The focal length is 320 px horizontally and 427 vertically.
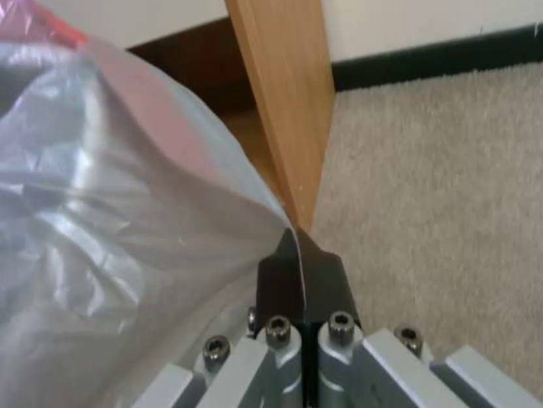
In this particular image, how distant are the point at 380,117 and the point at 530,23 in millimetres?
266

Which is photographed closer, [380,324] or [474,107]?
[380,324]

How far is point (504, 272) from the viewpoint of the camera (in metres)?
0.389

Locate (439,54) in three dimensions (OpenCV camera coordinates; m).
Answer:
(0.324, -0.216, 0.612)

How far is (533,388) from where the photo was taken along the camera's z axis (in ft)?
1.043

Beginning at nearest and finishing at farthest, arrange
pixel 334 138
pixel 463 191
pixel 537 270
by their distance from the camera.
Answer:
pixel 537 270 < pixel 463 191 < pixel 334 138

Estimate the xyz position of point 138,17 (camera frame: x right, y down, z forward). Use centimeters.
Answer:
(-14.9, -15.7, 35.9)

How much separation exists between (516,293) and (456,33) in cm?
38.7

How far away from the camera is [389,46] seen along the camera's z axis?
2.094 ft

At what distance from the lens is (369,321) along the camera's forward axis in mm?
410

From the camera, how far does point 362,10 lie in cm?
61.2

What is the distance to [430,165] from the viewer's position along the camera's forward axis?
1.690ft

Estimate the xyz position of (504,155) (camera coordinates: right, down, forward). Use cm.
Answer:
(35.6, -5.5, 47.9)

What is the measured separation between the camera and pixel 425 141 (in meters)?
0.546

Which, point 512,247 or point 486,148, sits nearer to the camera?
point 512,247

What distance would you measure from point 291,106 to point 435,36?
12.92 inches

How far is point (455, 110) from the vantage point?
562mm

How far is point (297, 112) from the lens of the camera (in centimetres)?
51.0

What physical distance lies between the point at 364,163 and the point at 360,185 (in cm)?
4.1

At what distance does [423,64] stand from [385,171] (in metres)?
0.217

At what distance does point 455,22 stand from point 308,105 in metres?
0.297

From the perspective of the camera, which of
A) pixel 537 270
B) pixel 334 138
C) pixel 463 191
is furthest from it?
pixel 334 138

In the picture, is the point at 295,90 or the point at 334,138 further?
the point at 334,138
